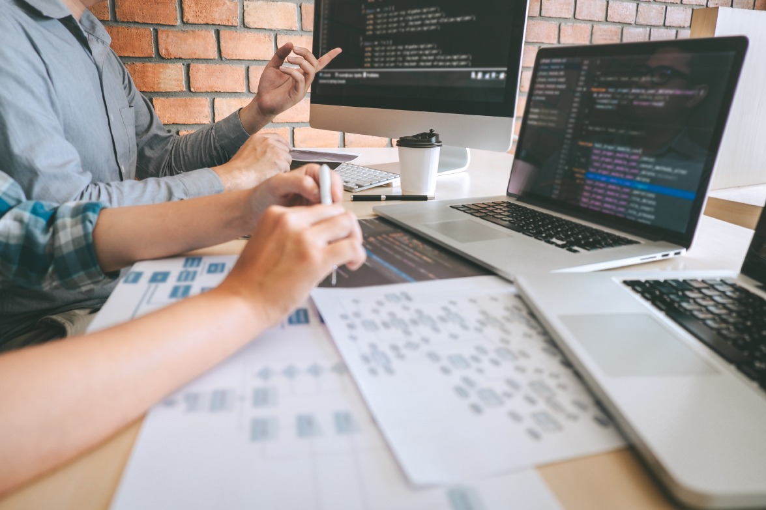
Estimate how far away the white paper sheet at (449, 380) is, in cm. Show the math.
Opposite edges: (312, 294), (623, 445)
True span: about 24.4 cm
Span in the image = sqrt((623 - 312)^2 + (445 - 294)^2) = 346 px
Focal length: about 490 px
Depth = focal length * true span / span in the image = 490 * 24.4 / 346 = 34.6 cm
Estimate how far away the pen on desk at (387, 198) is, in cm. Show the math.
Opposite edges: (351, 198), (434, 198)
True span: about 15.2 cm
Span in the image = 434 - 351 = 83 px
Depth = focal length * true span / span in the image = 490 * 15.2 / 83 = 89.7 cm
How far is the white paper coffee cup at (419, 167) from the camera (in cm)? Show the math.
Opposite edges: (429, 129), (429, 197)
True span: about 12.7 cm
Span in the image = 197 - 129 = 68 px
Depth = focal length * true span / span in the image = 490 * 12.7 / 68 = 91.5 cm
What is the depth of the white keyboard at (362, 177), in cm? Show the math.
Opposite edges: (334, 168), (397, 182)
True span: about 13.5 cm
Span in the image = sqrt((397 - 334)^2 + (182 - 168)^2) = 65 px
Depth = focal length * true span / span in the image = 490 * 13.5 / 65 = 101.8 cm
